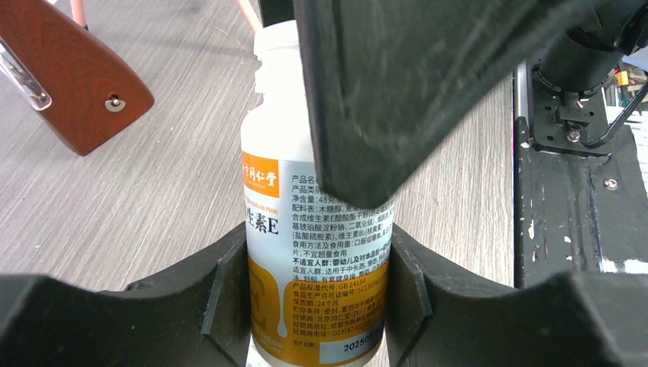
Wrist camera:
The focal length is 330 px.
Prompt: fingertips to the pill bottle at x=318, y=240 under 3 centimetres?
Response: No.

